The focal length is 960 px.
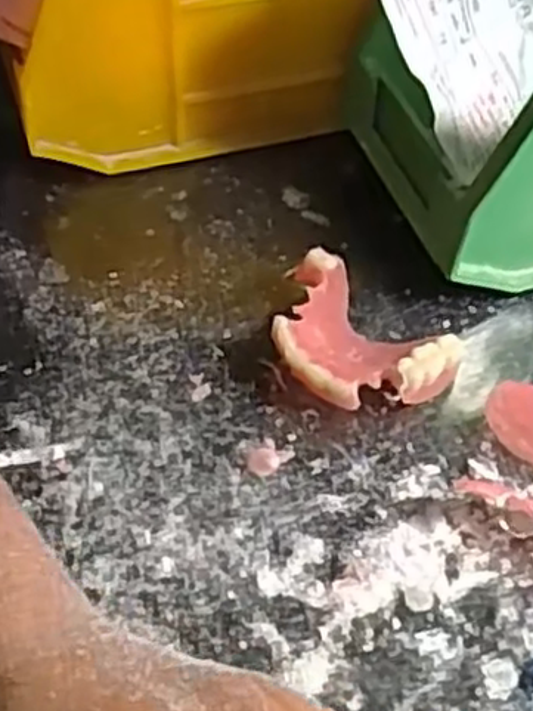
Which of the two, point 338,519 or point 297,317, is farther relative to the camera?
point 297,317

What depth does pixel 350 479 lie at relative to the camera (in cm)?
27.7

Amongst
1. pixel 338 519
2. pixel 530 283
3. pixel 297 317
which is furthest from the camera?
pixel 530 283

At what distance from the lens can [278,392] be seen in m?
0.296

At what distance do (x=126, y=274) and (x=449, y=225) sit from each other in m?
0.110

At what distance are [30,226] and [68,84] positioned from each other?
52 millimetres

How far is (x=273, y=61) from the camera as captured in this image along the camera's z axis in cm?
35.1

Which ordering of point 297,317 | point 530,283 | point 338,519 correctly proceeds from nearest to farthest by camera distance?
point 338,519 → point 297,317 → point 530,283

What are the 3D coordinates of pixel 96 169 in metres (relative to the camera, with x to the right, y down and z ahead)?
(-0.064, -0.070, 0.360)

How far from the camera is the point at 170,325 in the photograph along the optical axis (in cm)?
31.5

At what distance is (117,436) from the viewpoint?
28.6cm

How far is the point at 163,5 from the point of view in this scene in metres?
0.320

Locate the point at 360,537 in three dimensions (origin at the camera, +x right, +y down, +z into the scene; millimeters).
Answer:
(26, 50, 265)

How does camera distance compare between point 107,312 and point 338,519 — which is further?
point 107,312

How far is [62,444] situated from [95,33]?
141 millimetres

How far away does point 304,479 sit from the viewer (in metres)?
0.277

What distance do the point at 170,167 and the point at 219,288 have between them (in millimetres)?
65

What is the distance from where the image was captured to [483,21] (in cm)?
33.5

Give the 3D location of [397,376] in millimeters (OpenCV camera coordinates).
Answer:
(39, 6, 285)

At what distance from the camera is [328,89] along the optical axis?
1.198 ft

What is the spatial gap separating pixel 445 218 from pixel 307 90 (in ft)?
0.299

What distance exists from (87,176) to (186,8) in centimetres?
7.3

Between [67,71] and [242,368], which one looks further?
[67,71]
